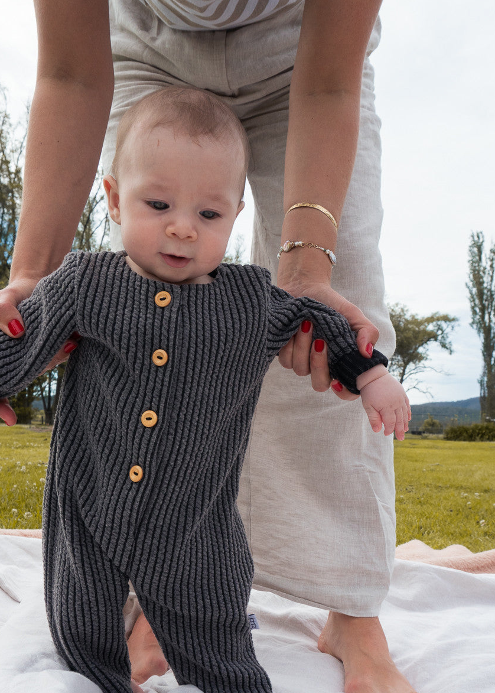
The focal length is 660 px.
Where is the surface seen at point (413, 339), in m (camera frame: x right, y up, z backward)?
(4.63, 0.18, -18.81)

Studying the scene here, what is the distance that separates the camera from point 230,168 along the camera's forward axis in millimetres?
1148

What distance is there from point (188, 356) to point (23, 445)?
506 cm

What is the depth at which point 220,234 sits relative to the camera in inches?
44.7

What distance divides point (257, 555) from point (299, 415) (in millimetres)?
370

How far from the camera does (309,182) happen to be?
4.41 ft

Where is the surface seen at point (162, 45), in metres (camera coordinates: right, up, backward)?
(-0.20, 0.71, -1.61)

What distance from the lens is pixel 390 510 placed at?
1.62 meters

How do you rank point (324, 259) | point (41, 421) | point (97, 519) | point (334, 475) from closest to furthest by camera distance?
point (97, 519) < point (324, 259) < point (334, 475) < point (41, 421)

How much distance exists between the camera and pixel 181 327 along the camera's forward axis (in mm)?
1086

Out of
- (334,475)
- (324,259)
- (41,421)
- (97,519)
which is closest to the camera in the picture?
(97,519)

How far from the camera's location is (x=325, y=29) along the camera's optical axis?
4.50 feet

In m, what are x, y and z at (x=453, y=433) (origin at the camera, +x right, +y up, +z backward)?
(3.36, -1.44, -10.94)

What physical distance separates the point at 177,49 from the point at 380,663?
4.82 feet

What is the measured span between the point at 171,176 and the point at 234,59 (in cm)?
62

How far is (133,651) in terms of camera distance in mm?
1467

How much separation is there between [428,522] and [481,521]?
399 mm

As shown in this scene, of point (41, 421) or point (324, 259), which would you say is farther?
point (41, 421)

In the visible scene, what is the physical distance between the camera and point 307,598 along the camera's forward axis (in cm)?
153

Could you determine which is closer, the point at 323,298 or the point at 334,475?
the point at 323,298

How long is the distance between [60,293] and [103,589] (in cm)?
51

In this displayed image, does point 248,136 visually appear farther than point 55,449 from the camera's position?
Yes

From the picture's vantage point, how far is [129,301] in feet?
3.57
